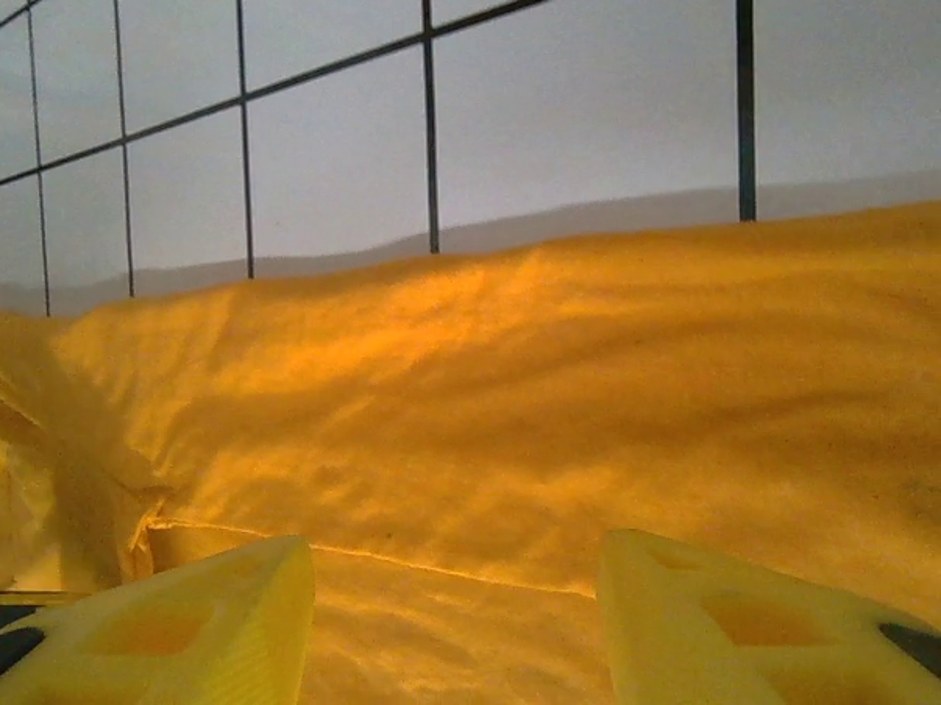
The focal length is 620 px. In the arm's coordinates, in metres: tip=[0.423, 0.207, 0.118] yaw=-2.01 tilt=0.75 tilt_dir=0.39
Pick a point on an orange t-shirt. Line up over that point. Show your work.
Orange t-shirt: at (536, 409)
Where the gripper would land: (650, 459)
Error right in the image ≈ -0.035 m
Error up in the image ≈ 0.012 m
Image right, in the arm's axes = (cos(yaw), sin(yaw)) = (cos(-2.01), sin(-2.01)) = (-0.425, -0.905)
Image up, in the arm's axes = (-sin(yaw), cos(yaw)) = (0.905, -0.425)
Move = error right × image right + error up × image up = -0.035 × (-0.425, -0.905) + 0.012 × (0.905, -0.425) = (0.026, 0.027) m
Goal = tip + move = (0.423, 0.207) + (0.026, 0.027) = (0.449, 0.234) m
Distance to move = √(0.026² + 0.027²) = 0.037 m
Lined up to begin with (within 0.02 m)? 0.037 ≥ 0.02, so no
